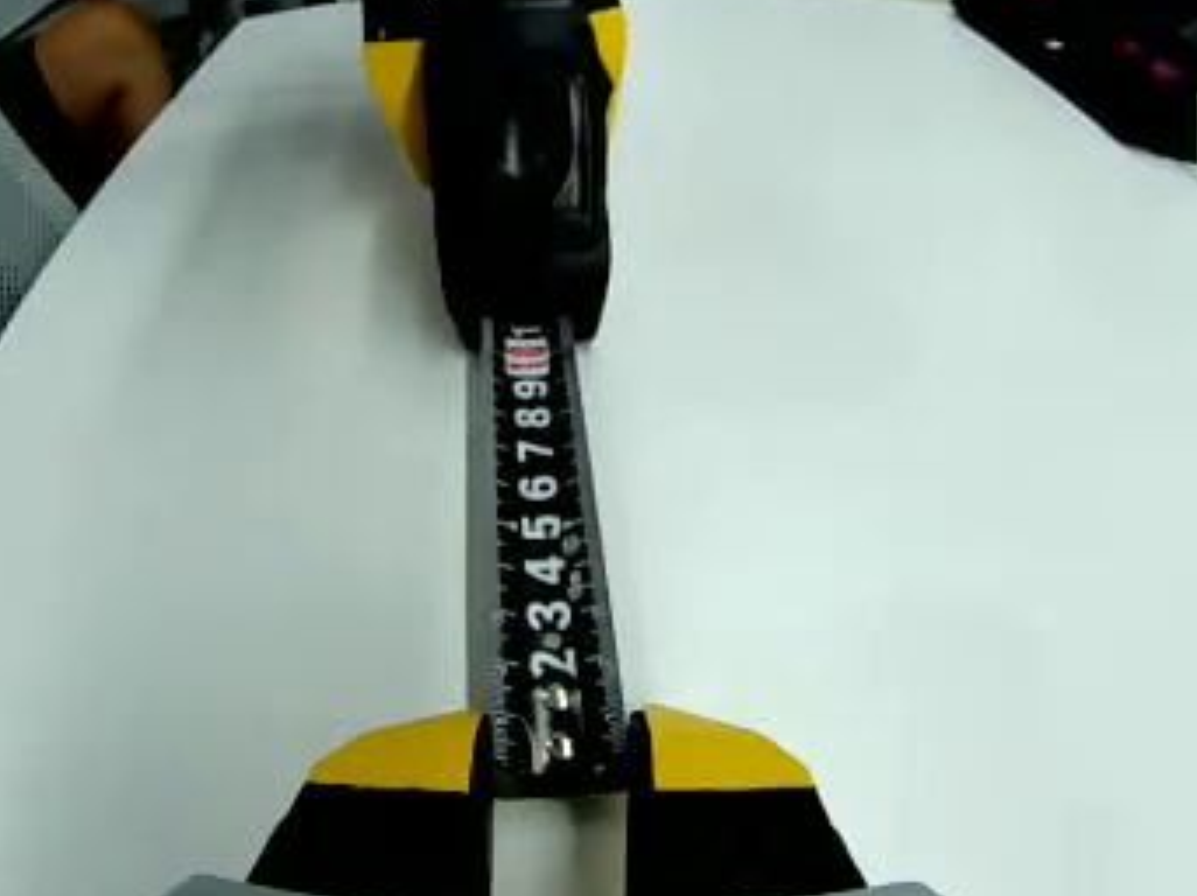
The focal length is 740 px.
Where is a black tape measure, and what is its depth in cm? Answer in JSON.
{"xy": [547, 687], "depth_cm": 11.6}
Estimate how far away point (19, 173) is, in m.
0.257
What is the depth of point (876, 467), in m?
0.174
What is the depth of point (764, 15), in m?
0.447
